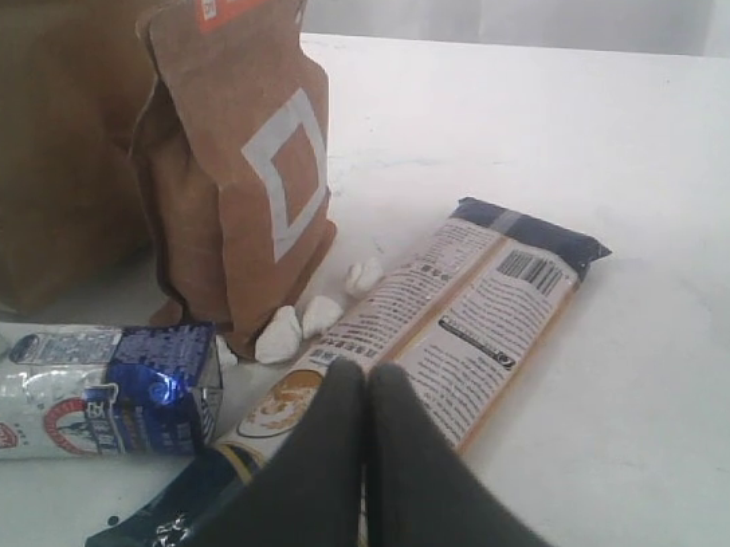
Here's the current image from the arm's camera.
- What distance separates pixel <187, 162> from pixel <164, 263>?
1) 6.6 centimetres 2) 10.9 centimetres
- 1)
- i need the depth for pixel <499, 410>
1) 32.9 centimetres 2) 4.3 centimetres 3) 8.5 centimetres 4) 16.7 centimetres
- 1)
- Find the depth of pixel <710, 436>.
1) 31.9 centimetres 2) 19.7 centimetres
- 1)
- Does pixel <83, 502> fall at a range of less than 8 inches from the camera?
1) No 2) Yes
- 1)
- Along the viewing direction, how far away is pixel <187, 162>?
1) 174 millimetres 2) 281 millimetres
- 2)
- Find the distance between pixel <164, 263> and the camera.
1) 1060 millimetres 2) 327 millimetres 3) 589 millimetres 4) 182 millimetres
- 2)
